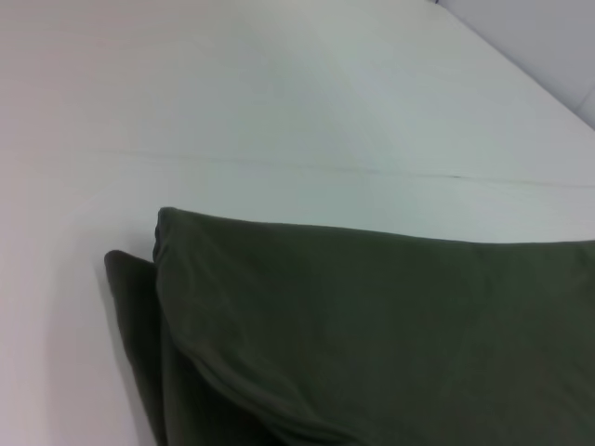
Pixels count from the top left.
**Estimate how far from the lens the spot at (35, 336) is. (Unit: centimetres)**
approx. 25 centimetres

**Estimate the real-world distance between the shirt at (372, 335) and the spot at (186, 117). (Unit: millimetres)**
approx. 225 millimetres

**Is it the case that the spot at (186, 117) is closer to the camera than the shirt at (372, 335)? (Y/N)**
N

